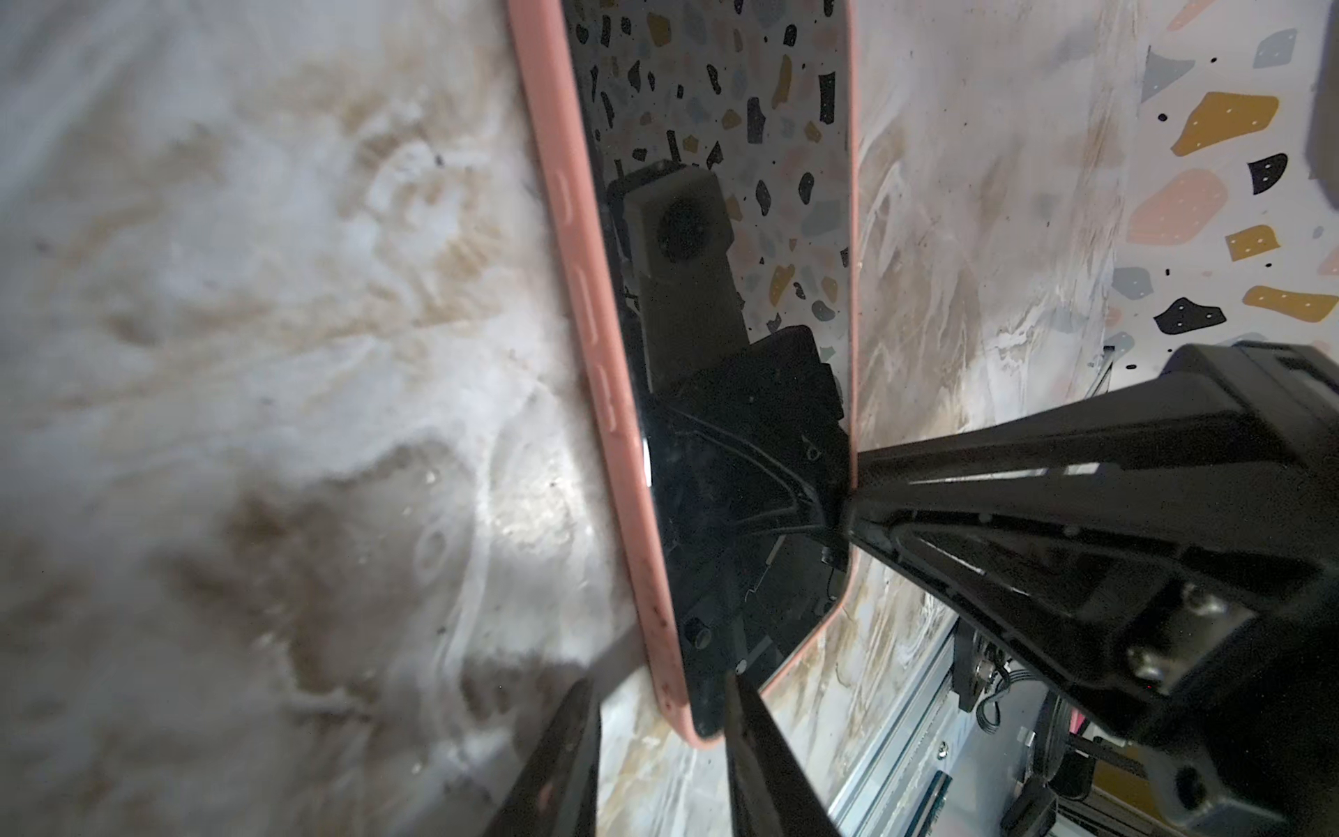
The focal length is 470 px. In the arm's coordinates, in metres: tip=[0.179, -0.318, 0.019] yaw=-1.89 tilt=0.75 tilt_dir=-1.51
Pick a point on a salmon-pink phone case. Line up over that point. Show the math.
Salmon-pink phone case: pixel (760, 109)
Where the gripper would land: (622, 682)
Offset right in the image ≈ 0.027 m
Offset up in the image ≈ 0.108 m
Image right, in the arm's axes = (cos(yaw), sin(yaw)) = (cos(-1.89), sin(-1.89)) = (-0.314, -0.949)
Image up, in the arm's axes = (-sin(yaw), cos(yaw)) = (0.949, -0.314)
Move = offset right × image right + offset up × image up = 0.027 × (-0.314, -0.949) + 0.108 × (0.949, -0.314) = (0.094, -0.060) m
New position = tip + move = (0.179, -0.318) + (0.094, -0.060) = (0.273, -0.378) m
Distance to move = √(0.094² + (-0.060)²) = 0.112 m
Lined up before moving (within 0.02 m)? 0.112 ≥ 0.02, so no
